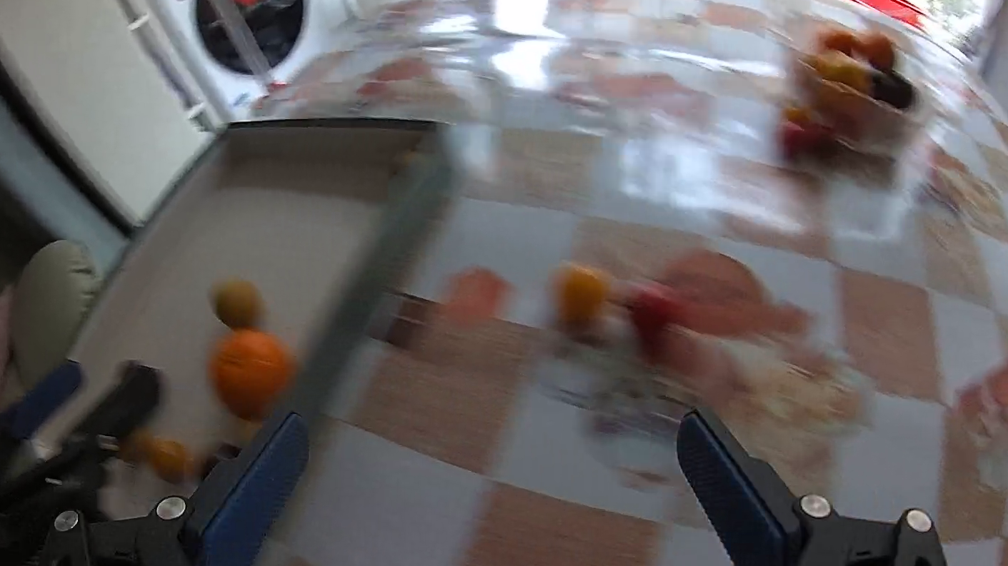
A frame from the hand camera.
the yellow fruit seen at column 579, row 294 grasp width	0.7 in
the red fruit seen at column 653, row 312 depth from viewpoint	6.1 in
